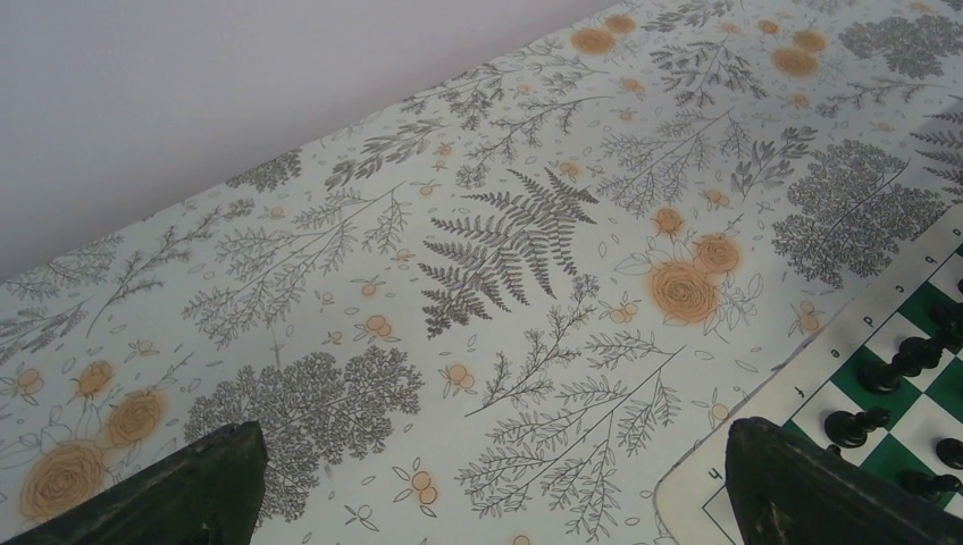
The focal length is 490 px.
<question>Okay so which is closer to the fingers, the floral cloth seen at (490, 294) or the black pawn seen at (847, 426)?</question>
<answer>the floral cloth</answer>
